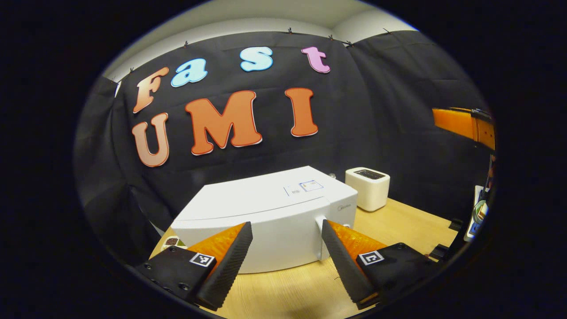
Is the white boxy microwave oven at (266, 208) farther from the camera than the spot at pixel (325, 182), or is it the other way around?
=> The spot at pixel (325, 182).
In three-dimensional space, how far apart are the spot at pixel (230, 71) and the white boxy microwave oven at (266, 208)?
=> They're about 0.762 meters apart.
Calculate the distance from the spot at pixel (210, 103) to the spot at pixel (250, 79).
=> Straight line: 0.250 meters.
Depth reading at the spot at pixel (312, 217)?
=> About 0.235 meters.
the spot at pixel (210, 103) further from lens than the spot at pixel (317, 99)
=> No
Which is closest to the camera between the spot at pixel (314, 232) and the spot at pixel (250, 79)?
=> It looks like the spot at pixel (314, 232) is nearer.
